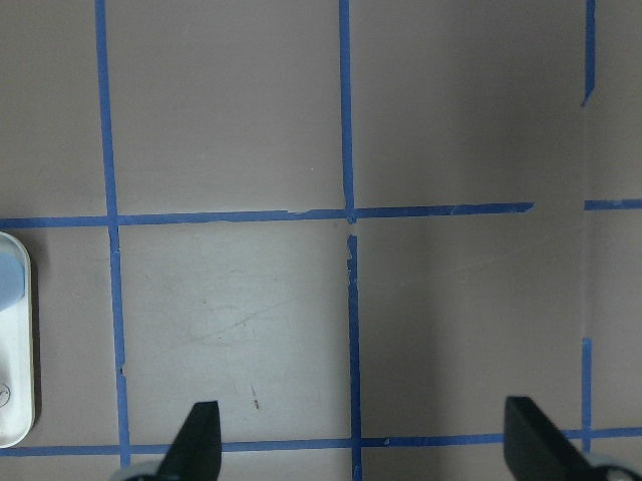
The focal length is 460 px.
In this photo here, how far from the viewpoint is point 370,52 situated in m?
0.46

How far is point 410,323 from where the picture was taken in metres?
0.47

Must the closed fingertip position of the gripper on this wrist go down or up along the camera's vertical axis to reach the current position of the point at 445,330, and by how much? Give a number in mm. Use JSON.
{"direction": "down", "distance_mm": 34}

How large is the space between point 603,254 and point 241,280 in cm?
36.8

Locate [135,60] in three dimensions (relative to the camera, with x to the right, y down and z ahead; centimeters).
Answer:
(-18.6, -17.7, 45.6)

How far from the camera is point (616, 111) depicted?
46.1 centimetres

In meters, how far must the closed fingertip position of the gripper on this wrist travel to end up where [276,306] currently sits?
0.32

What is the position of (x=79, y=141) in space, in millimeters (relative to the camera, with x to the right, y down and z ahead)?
(-244, -98, 460)

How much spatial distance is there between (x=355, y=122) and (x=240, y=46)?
13.6 centimetres

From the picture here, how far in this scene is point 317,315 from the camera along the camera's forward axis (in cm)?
47.2

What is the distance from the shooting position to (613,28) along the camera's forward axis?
1.497 ft

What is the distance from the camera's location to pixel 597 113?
461 mm

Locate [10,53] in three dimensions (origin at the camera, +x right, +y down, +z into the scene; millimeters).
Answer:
(-311, -184, 454)

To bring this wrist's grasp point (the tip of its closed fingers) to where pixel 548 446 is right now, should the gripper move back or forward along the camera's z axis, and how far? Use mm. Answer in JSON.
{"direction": "back", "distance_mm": 44}

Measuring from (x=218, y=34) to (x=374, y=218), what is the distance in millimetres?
238

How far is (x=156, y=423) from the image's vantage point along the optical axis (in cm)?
47.8

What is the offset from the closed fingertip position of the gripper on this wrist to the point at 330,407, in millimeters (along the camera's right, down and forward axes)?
(-7, 114, 318)

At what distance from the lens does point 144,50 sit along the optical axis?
0.46 meters

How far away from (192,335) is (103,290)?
0.328 feet

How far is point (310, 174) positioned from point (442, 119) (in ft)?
0.47

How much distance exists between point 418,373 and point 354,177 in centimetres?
21.1

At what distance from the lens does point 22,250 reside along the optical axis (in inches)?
18.00
